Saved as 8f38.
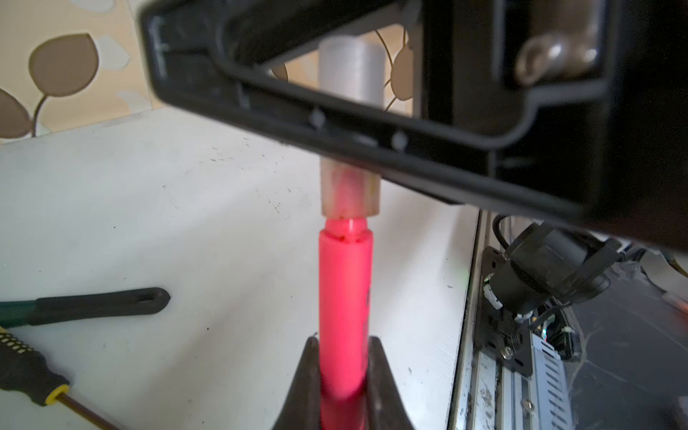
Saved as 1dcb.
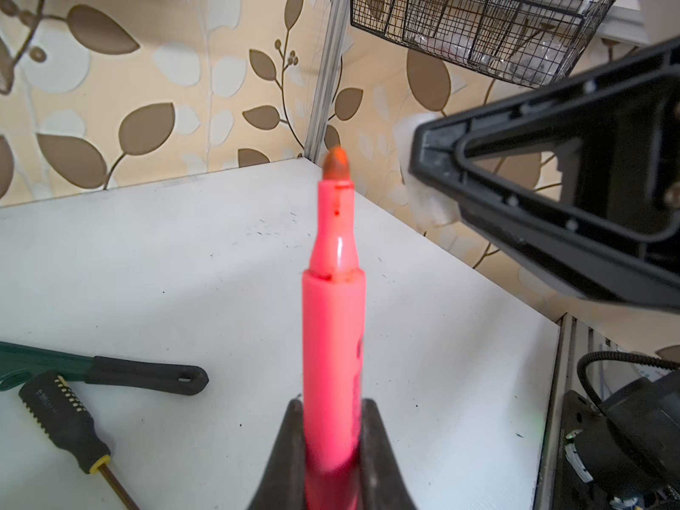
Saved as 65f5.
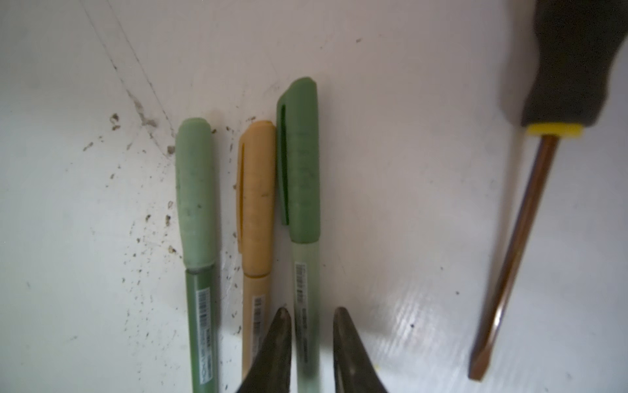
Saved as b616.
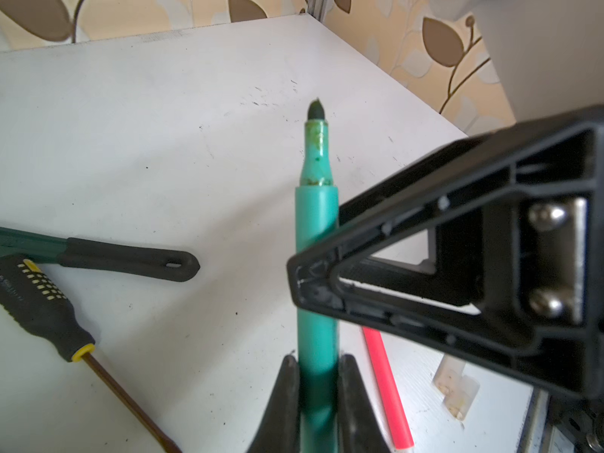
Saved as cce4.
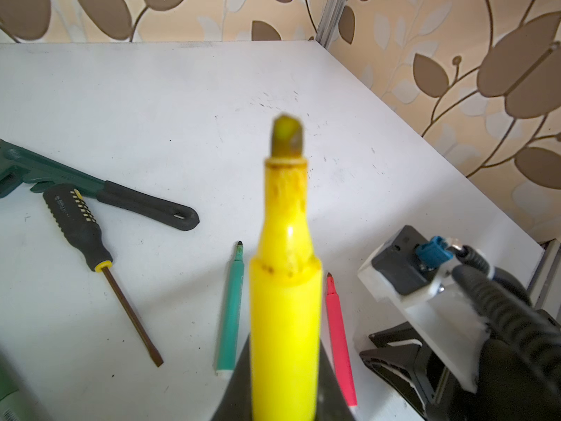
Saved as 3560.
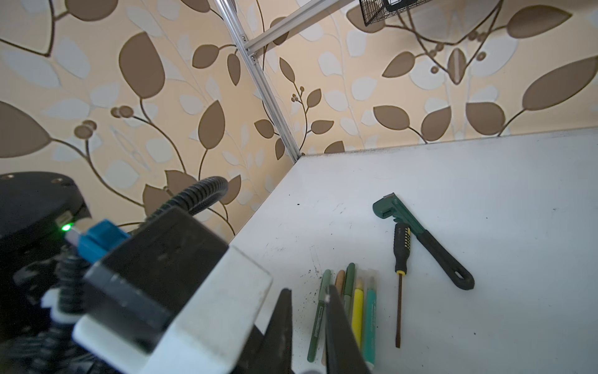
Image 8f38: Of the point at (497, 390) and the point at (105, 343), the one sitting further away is the point at (497, 390).
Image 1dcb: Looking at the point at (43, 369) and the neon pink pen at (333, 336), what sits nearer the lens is the neon pink pen at (333, 336).
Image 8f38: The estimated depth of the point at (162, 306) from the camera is 25.2 centimetres.
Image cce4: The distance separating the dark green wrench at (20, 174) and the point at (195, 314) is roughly 22.0 centimetres.
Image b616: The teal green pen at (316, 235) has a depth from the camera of 7.8 centimetres.
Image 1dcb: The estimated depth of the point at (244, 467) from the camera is 24.9 centimetres.
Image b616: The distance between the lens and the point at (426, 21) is 49.8 centimetres.
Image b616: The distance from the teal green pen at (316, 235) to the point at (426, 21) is 62.9 centimetres.
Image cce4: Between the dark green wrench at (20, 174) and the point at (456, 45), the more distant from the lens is the point at (456, 45).
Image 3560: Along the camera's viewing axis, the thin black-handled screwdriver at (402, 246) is 36.5 centimetres out.
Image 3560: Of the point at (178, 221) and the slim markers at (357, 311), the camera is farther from the slim markers at (357, 311).
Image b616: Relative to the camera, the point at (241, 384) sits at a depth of 20.9 centimetres.
